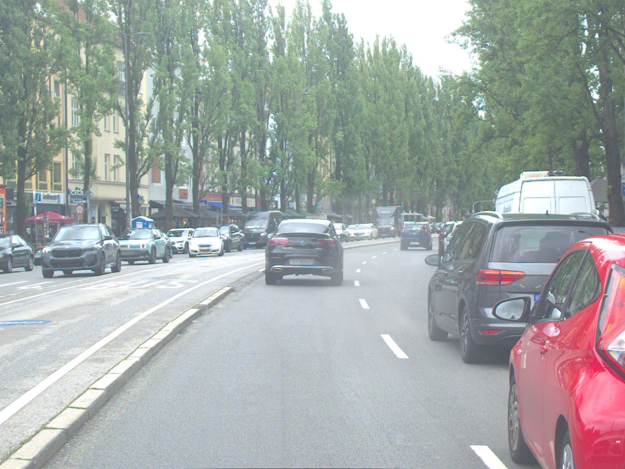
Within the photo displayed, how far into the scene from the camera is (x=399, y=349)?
15956mm

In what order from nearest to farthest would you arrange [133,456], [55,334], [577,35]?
[133,456] < [55,334] < [577,35]

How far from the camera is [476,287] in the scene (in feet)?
44.9

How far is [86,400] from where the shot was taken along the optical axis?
10.5 meters

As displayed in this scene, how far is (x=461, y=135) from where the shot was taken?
70801 millimetres

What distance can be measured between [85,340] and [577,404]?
35.0 feet

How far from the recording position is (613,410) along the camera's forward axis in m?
5.59

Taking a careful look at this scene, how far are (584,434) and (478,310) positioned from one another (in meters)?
8.29

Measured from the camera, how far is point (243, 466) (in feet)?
27.0

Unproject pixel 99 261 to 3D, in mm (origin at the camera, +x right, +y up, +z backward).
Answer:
(-6449, -800, -40420)

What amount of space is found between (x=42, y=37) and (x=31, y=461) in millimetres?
67638

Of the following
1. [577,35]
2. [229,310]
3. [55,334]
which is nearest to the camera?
[55,334]

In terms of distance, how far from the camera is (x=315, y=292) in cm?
2865

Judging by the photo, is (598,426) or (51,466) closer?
(598,426)

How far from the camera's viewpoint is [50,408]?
995 centimetres

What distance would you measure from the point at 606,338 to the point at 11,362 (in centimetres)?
865

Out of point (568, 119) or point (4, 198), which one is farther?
point (4, 198)

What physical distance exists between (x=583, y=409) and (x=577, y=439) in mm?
327

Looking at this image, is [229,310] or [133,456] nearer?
[133,456]

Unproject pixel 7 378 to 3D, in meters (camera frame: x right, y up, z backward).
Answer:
(-2.75, -1.29, -12.04)

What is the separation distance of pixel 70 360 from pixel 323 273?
18.3 m

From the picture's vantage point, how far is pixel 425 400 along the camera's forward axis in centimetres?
1151

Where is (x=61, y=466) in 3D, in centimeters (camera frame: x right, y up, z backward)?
(-151, -138, -801)
